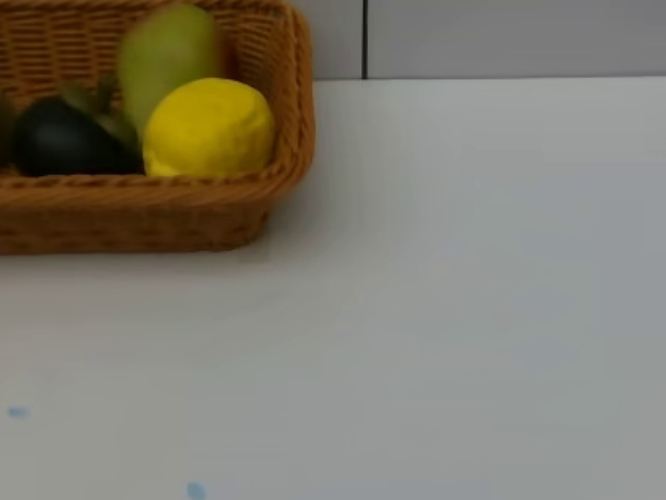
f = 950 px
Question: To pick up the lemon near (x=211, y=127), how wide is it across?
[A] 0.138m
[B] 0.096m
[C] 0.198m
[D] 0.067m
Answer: D

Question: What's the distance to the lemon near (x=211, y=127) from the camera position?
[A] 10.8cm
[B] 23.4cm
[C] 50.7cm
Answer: C

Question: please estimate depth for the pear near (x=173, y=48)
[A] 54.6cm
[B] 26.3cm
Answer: A

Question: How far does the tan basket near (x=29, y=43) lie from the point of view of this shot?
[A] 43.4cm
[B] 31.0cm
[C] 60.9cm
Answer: C

